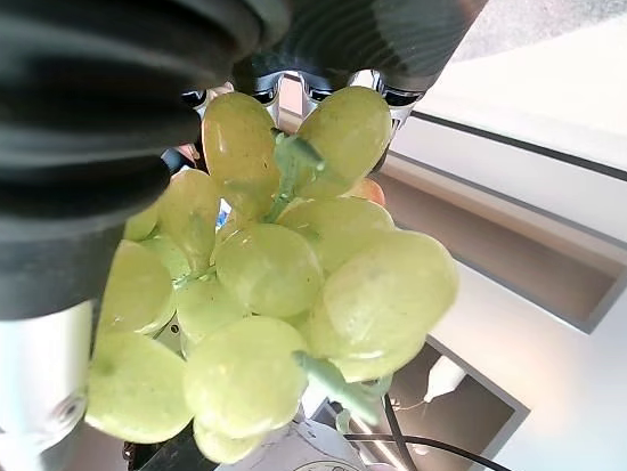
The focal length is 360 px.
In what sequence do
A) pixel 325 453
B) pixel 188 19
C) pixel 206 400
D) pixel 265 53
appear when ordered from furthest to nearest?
pixel 325 453 > pixel 265 53 > pixel 206 400 > pixel 188 19

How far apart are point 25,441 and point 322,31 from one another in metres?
0.116

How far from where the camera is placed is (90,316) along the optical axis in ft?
0.220

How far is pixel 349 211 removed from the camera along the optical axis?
0.397 ft

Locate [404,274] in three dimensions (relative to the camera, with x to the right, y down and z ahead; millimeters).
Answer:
(25, 11, 100)

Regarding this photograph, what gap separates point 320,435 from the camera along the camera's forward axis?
18.0 centimetres

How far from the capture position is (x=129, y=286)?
90mm

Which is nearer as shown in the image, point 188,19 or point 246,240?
point 188,19

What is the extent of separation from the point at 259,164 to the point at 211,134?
1.8 cm

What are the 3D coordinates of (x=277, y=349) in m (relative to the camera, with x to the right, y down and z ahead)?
(-0.009, 0.029, 0.088)

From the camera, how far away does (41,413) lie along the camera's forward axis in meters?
0.068

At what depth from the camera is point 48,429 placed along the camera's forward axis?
2.80 inches

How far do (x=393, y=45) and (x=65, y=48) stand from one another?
0.086m

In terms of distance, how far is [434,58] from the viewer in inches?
4.43

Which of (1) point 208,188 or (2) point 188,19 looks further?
(1) point 208,188

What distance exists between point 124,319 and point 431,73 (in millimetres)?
119

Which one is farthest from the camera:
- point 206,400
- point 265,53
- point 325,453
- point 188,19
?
point 325,453

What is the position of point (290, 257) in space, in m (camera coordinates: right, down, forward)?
(-0.007, 0.007, 0.102)

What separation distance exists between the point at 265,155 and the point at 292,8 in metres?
0.047

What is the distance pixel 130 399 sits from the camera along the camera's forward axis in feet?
0.281

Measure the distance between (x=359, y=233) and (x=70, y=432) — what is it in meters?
0.095

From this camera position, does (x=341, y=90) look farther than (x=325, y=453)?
No

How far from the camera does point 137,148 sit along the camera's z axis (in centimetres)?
5.4
